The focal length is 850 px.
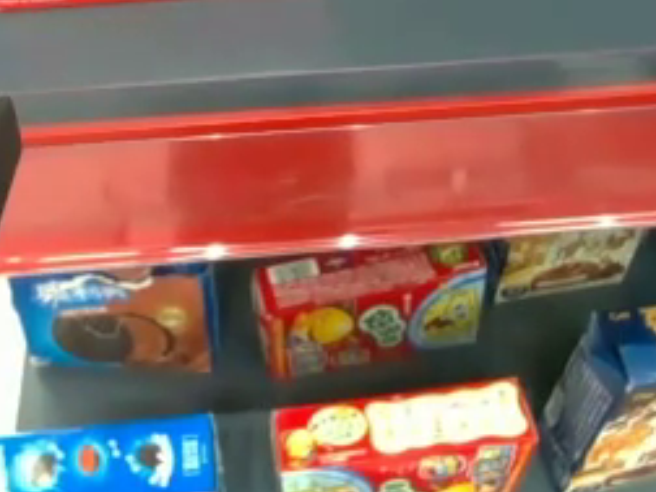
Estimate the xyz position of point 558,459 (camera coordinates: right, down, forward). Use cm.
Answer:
(13.4, 12.5, 51.8)

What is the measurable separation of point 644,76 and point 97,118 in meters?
0.138

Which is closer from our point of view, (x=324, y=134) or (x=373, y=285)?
(x=324, y=134)

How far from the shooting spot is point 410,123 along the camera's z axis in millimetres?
207

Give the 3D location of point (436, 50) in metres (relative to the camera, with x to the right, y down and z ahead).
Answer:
(0.027, -0.049, 0.212)

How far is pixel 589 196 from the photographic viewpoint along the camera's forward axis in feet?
0.744

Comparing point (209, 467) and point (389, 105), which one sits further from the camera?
point (209, 467)

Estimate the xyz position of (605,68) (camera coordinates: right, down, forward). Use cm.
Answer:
(6.9, -4.5, 21.5)

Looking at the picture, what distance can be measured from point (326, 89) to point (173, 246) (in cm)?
5.7

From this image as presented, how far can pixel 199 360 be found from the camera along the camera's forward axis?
22.02 inches

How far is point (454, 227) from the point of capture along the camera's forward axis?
226 mm

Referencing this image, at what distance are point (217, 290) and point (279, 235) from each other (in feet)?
1.167

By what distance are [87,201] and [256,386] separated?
1.210 feet

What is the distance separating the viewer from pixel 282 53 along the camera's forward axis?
21.1 centimetres

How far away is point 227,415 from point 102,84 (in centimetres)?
37.1

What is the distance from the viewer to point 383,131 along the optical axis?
20.8cm

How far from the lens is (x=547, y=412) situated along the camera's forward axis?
0.517m

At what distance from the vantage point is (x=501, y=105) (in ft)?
0.687

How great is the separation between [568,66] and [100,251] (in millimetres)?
128

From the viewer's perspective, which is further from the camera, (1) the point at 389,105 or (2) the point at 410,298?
(2) the point at 410,298

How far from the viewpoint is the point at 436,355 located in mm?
574
